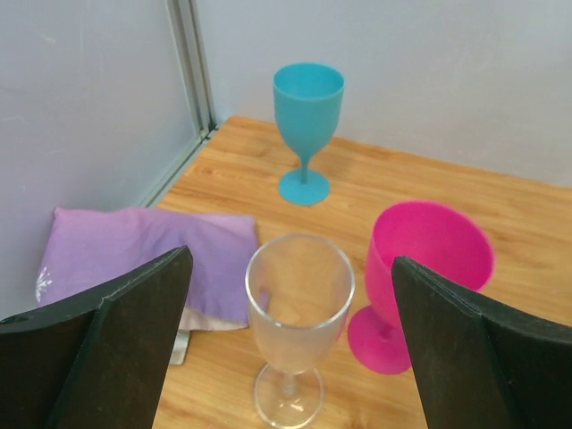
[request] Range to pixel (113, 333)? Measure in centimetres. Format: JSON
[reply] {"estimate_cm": 8.7}
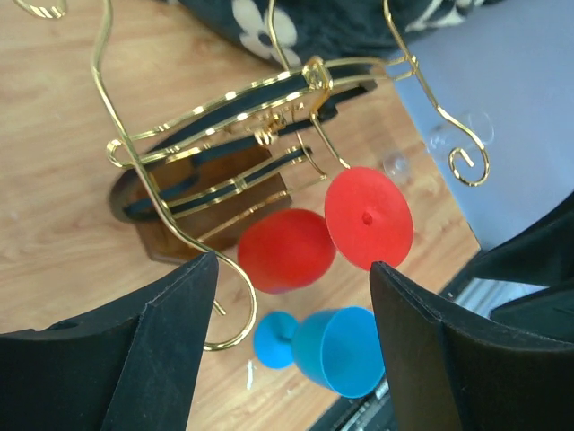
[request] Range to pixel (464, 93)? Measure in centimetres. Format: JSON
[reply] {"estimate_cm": 66.9}
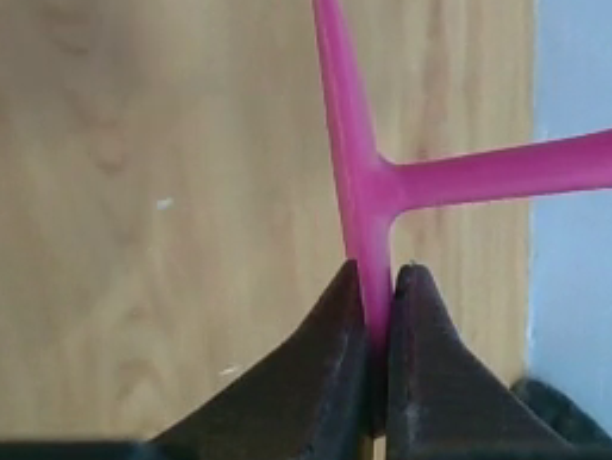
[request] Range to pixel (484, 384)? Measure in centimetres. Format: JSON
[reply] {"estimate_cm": 9.3}
